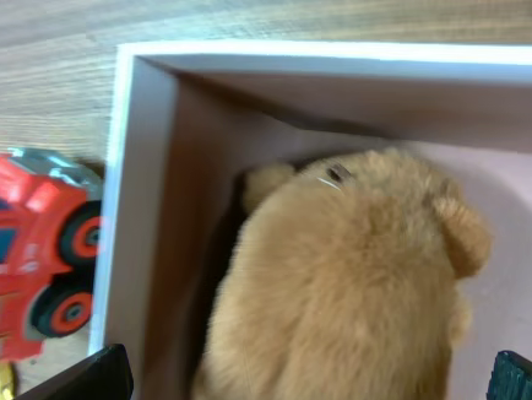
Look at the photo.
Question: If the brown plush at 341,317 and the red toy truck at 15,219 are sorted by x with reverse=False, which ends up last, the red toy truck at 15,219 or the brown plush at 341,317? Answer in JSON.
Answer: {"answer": "the brown plush"}

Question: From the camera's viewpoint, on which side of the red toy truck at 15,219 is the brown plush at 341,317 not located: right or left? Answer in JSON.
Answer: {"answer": "left"}

